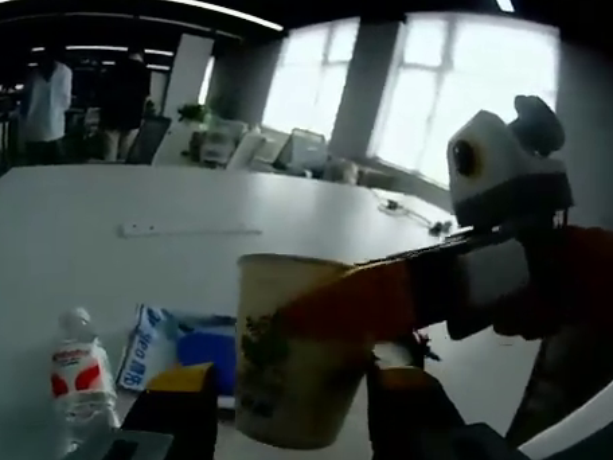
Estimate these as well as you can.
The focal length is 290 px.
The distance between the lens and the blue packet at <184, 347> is 9.6 inches.
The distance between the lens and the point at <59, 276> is 10.7 inches.
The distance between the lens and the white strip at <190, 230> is 20.3 inches.
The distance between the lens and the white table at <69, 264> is 11.8 inches.
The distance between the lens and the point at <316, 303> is 3.5 inches.
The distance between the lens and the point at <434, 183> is 91.1 inches.
